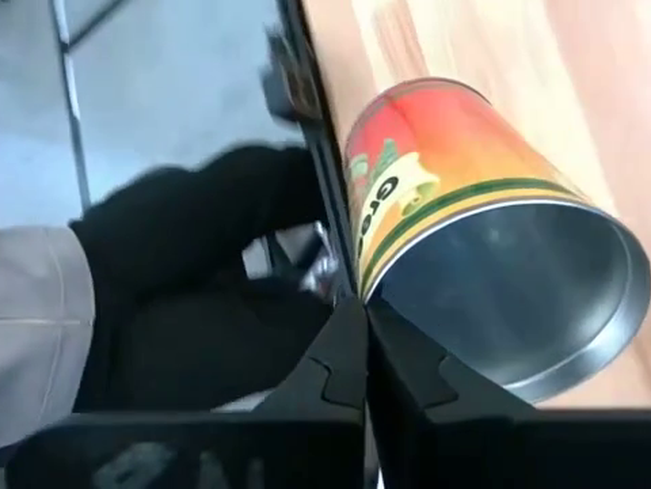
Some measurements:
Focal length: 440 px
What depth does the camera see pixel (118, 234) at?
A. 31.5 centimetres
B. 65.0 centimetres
B. 65.0 centimetres
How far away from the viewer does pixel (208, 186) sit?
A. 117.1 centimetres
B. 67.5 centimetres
B. 67.5 centimetres
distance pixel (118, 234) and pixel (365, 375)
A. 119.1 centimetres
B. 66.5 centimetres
B. 66.5 centimetres
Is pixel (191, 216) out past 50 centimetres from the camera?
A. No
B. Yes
B. Yes
